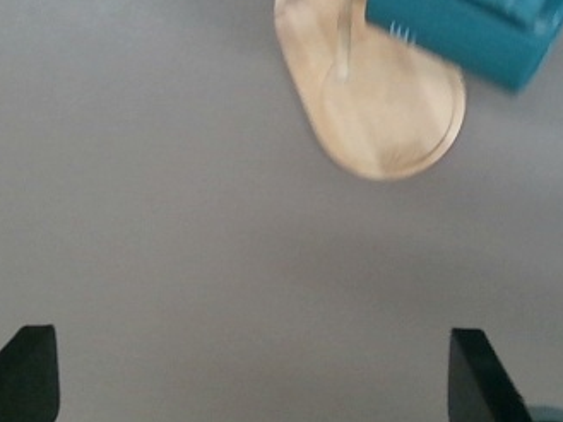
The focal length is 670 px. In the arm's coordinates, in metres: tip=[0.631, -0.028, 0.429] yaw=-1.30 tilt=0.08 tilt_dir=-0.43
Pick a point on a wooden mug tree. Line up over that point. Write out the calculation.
Wooden mug tree: pixel (382, 101)
Spot straight below the gripper: (259, 174)
Error right in the image ≈ 0.111 m
Error up in the image ≈ 0.063 m
Image right, in the arm's axes = (cos(yaw), sin(yaw)) = (cos(-1.30), sin(-1.30)) = (0.267, -0.964)
Image up, in the arm's axes = (-sin(yaw), cos(yaw)) = (0.964, 0.267)
Move = error right × image right + error up × image up = 0.111 × (0.267, -0.964) + 0.063 × (0.964, 0.267) = (0.090, -0.090) m
Goal = tip + move = (0.631, -0.028) + (0.090, -0.090) = (0.721, -0.118) m
Distance to move = √(0.090² + (-0.090)²) = 0.127 m
Already lined up (within 0.02 m)? 0.127 ≥ 0.02, so no
